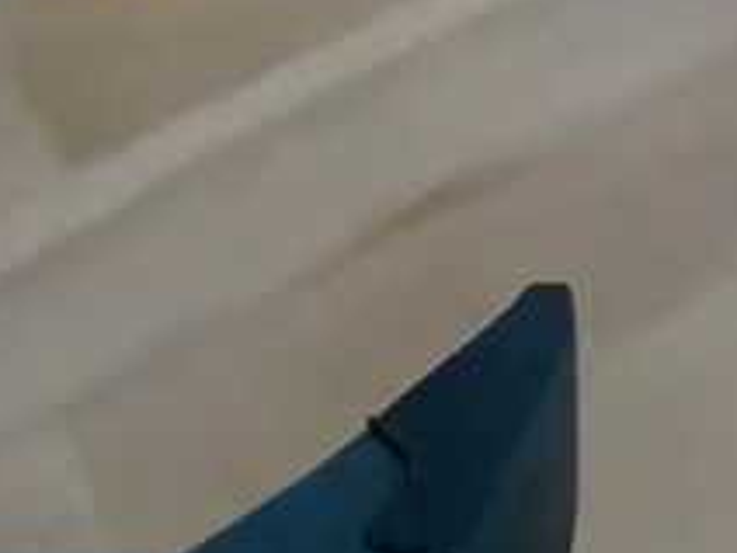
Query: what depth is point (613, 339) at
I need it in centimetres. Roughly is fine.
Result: 26 cm
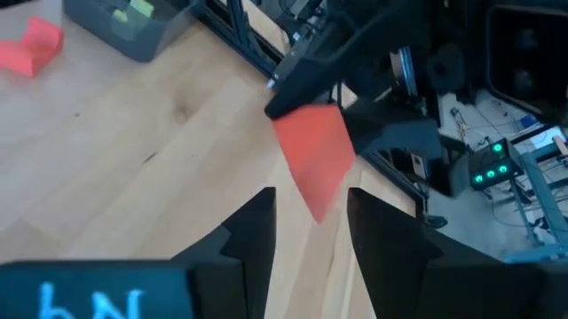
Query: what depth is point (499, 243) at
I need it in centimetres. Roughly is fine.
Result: 270 cm
